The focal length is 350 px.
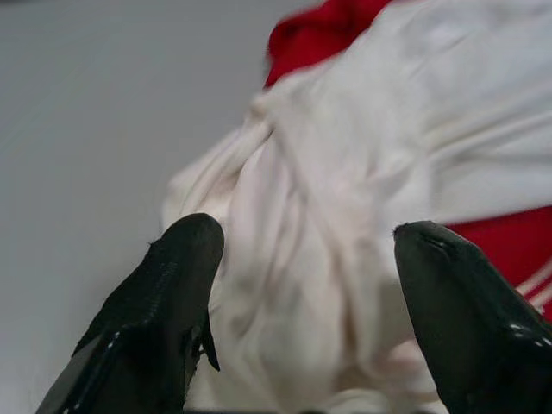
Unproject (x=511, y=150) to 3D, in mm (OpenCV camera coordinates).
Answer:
(94, -23, 139)

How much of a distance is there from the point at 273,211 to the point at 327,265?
33 mm

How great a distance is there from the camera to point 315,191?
0.14m

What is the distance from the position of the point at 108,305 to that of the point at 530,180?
0.484 ft

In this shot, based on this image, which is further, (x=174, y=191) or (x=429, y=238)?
(x=174, y=191)

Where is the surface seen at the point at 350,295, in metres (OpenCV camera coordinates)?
(0.024, 0.029, 0.114)

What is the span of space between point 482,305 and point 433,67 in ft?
0.47

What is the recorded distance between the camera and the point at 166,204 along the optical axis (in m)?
0.18

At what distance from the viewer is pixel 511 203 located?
0.436 feet

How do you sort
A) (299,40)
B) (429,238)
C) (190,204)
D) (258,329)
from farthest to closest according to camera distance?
(299,40)
(190,204)
(258,329)
(429,238)

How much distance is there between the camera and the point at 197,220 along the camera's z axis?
0.305 feet

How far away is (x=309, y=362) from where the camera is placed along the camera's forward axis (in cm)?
10.7

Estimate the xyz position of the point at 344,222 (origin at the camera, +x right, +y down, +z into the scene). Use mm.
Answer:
(25, 6, 130)

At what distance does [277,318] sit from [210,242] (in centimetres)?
4.1

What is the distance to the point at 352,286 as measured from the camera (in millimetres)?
115

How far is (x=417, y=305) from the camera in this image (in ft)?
0.28

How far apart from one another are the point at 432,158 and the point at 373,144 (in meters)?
0.03

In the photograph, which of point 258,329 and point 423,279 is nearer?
point 423,279

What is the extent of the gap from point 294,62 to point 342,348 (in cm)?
21.6

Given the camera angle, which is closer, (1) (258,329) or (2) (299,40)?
(1) (258,329)

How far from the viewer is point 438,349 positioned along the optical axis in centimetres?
7.5

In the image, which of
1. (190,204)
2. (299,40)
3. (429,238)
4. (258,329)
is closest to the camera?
(429,238)

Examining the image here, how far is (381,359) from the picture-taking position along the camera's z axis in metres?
0.10
